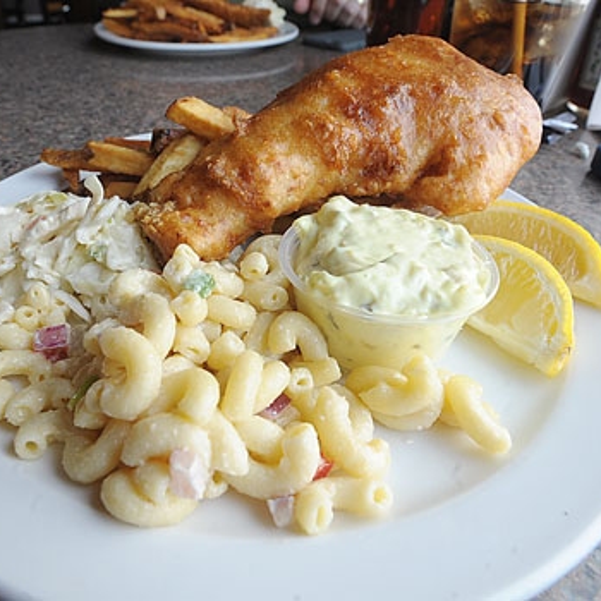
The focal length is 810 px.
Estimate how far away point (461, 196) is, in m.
0.27
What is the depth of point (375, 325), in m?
0.22
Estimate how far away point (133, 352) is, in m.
0.20
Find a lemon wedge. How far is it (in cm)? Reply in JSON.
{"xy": [553, 248], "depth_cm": 26.9}
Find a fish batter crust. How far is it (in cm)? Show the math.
Pixel: (354, 146)
Endpoints: (138, 208), (529, 95)
Span in the image = sqrt((529 - 138)**2 + (208 - 95)**2) = 407 px
True span ~ 13.9 cm
Distance = focal length * true span / span in the image = 810 * 13.9 / 407 = 27.7 cm
